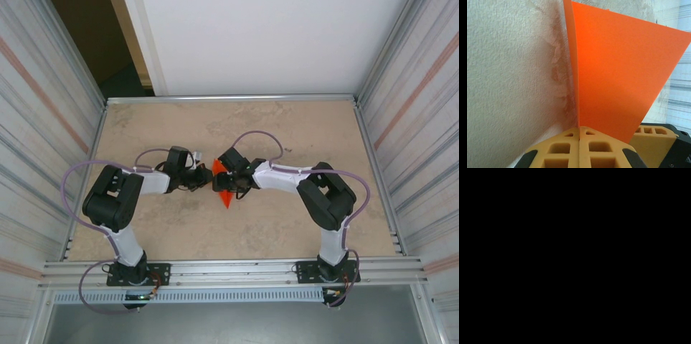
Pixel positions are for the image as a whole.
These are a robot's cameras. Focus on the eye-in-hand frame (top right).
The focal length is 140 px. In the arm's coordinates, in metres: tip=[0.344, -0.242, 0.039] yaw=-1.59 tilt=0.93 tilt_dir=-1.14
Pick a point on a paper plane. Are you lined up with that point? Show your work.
Paper plane: pixel (617, 77)
Spot straight below the gripper: (556, 124)
Gap right in the picture ≈ 0.033 m
Gap up in the picture ≈ 0.037 m
Picture right, in the arm's axes = (cos(yaw), sin(yaw)) = (cos(-1.59), sin(-1.59)) = (-0.019, -1.000)
Picture up, in the arm's axes = (-sin(yaw), cos(yaw)) = (1.000, -0.019)
Move = gap right · picture right + gap up · picture up = 0.033 · (-0.019, -1.000) + 0.037 · (1.000, -0.019) = (0.036, -0.034) m
New position = tip + move = (0.344, -0.242) + (0.036, -0.034) = (0.380, -0.276) m
Distance to move = √(0.036² + (-0.034)²) = 0.050 m
Lined up (within 0.02 m)? 0.050 ≥ 0.02, so no
